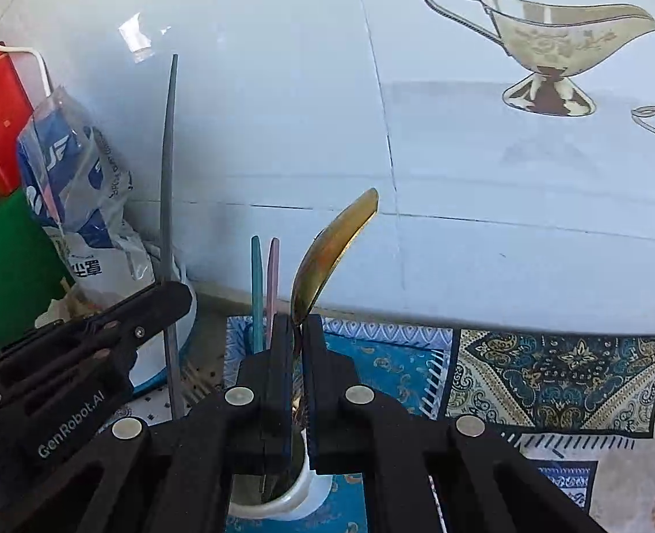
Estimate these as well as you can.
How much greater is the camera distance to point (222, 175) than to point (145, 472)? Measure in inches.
roughly 8.8 inches

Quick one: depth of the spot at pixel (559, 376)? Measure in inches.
roughly 10.8 inches

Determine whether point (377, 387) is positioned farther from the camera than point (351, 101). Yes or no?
yes

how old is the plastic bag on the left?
there's no way to tell the bag's age from the photo.

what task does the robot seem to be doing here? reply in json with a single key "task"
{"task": "moving a metal utensil into or out of a white cup"}

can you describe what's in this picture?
a black gripper is around a shiny gold-looking utensil above a white cup, with patterned cloth below, a plastic bag on the left and a pale tiled wall with a gravy boat picture behind.

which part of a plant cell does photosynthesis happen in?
the chloroplasts

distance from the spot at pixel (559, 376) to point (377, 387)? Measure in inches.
roughly 7.2 inches

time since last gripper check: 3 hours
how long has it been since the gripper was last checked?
it's been 3 hours since the last gripper check.

